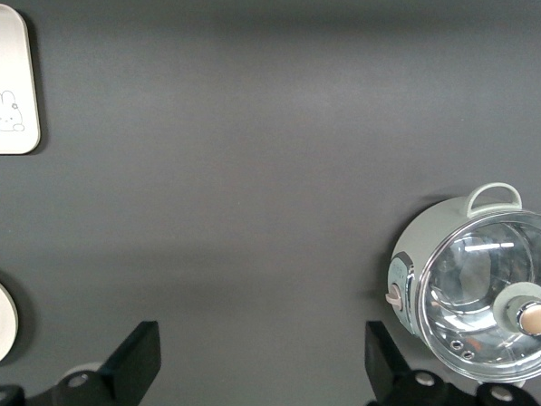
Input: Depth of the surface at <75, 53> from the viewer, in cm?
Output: approx. 55.0 centimeters
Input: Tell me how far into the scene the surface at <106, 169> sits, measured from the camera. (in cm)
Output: approx. 57.7 centimeters
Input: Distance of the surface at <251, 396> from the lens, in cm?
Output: approx. 63.5 centimeters
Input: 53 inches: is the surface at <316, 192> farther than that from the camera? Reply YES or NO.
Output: NO
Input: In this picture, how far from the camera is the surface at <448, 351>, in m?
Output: approx. 0.457 meters
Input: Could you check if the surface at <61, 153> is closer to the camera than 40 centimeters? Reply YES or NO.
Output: NO
